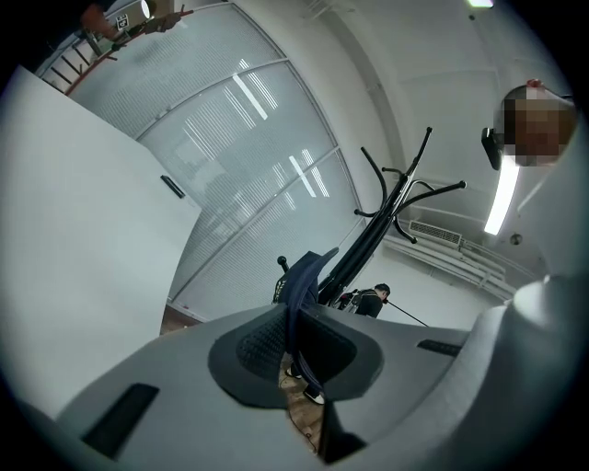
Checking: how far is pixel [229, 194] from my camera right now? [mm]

971

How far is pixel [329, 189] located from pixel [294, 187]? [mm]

430

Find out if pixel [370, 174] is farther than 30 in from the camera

Yes

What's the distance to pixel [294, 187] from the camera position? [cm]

122.9

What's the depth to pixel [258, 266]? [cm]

126.6

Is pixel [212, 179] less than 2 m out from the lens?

Yes

